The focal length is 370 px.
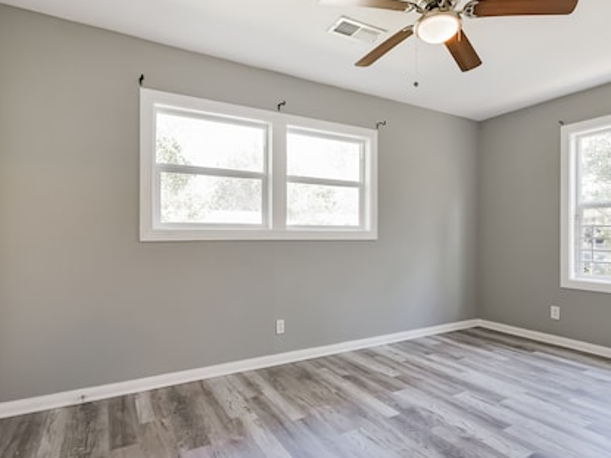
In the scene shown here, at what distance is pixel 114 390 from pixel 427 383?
234cm

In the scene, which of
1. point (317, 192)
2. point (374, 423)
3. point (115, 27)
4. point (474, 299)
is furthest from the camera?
point (474, 299)

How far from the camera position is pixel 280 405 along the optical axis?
101 inches

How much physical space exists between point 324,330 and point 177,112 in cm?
234

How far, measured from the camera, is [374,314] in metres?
3.92

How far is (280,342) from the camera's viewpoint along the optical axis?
3408 mm

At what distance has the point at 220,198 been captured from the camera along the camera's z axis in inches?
127

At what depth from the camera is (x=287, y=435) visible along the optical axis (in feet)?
7.16

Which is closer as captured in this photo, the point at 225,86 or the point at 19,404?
the point at 19,404

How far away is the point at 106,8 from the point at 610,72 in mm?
4107

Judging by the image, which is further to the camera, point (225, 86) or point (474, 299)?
point (474, 299)

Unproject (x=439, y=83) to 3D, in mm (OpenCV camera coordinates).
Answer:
(1324, -1422, 3563)

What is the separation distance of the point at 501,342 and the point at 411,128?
8.47 ft

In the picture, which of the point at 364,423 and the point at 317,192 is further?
the point at 317,192

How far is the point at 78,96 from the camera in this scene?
2744mm

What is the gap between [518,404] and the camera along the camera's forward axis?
246 cm

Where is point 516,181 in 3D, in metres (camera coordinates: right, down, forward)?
(2.52, -0.56, 4.26)

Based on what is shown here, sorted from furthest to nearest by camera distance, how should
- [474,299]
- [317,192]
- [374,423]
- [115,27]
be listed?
[474,299] > [317,192] > [115,27] > [374,423]

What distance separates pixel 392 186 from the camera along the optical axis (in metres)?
4.08

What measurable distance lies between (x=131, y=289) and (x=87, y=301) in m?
0.28

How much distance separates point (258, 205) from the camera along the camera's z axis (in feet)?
11.1

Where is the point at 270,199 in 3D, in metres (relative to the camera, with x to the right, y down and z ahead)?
(-0.30, -0.26, 3.39)

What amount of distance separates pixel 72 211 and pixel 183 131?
1.00 m
